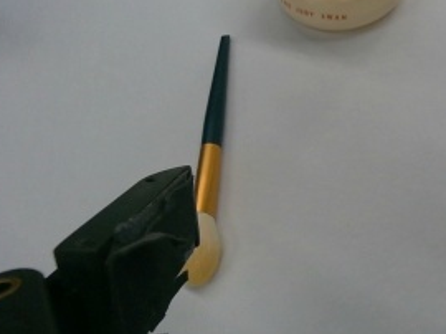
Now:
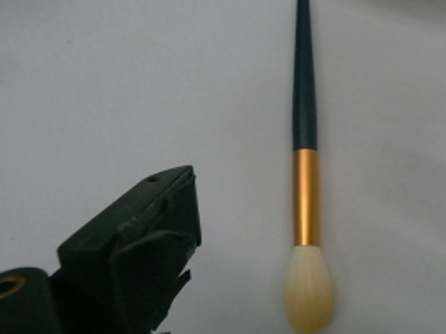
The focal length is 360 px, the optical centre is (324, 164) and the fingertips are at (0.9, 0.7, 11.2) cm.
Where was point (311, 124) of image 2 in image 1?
[218, 126]
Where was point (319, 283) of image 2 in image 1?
[208, 244]
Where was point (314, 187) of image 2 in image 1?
[216, 174]
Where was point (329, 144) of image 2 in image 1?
[234, 144]
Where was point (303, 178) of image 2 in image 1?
[206, 165]
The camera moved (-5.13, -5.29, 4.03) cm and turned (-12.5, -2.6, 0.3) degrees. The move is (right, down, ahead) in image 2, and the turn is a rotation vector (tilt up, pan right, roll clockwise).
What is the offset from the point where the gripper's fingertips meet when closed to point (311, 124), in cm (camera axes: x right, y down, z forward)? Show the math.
Match in image 1: (218, 126)
Lens distortion: small
With the camera's turn undone = (218, 126) rotated by (12.5, 2.6, -0.3) degrees = (231, 45)
Parallax in x = 231 − 311 = -80 px
Pixels from centre = 231 − 324 = -93 px
Depth = (focal length × move right − pixels from centre × move ahead) ÷ parallax = (360 × (-5.13) − (-93) × 4.03) ÷ (-80) = (-1846.8 − (-374.79)) ÷ (-80) = -1472.01 ÷ (-80) = 18.4 cm
Right of the camera = (x − centre x) × depth ÷ focal length = (311 − 324) × 18.4 ÷ 360 = -0.7 cm
Down from the camera = (y − centre y) × depth ÷ focal length = (124 − 164) × 18.4 ÷ 360 = -2.0 cm
Offset = (right, down, depth) − fingertips = (-0.7, -2.0, 18.4) − (0.9, 0.7, 11.2) = (-1.6, -2.7, 7.2) cm
Between the fingers? no
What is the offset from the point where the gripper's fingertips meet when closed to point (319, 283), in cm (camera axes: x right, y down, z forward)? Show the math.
Match in image 1: (208, 244)
Lens distortion: small
With the camera's turn undone = (208, 244) rotated by (12.5, 2.6, -0.3) degrees = (229, 164)
Parallax in y = 164 − 283 = -119 px
Pixels from centre = 164 − 164 = 0 px
Depth = (focal length × move down − pixels from centre × move ahead) ÷ parallax = (360 × (-5.29) − 0 × 4.03) ÷ (-119) = (-1904.4 − 0) ÷ (-119) = -1904.4 ÷ (-119) = 16.0 cm
Right of the camera = (x − centre x) × depth ÷ focal length = (319 − 324) × 16.0 ÷ 360 = -0.2 cm
Down from the camera = (y − centre y) × depth ÷ focal length = (283 − 164) × 16.0 ÷ 360 = 5.3 cm
Offset = (right, down, depth) − fingertips = (-0.2, 5.3, 16.0) − (0.9, 0.7, 11.2) = (-1.1, 4.6, 4.8) cm
Between the fingers? no
